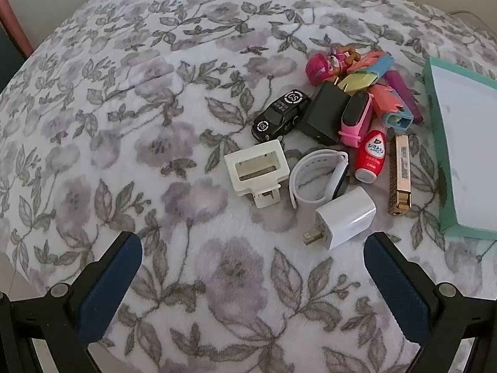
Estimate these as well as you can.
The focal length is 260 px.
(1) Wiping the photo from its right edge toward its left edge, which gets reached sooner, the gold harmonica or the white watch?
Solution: the gold harmonica
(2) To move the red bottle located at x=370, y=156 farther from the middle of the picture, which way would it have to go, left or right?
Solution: right
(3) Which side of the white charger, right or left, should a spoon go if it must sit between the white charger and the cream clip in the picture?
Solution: left
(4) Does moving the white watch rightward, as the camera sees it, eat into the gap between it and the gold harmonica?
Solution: yes
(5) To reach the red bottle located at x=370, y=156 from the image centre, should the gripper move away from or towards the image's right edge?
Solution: towards
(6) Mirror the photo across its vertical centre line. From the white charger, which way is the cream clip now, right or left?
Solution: right
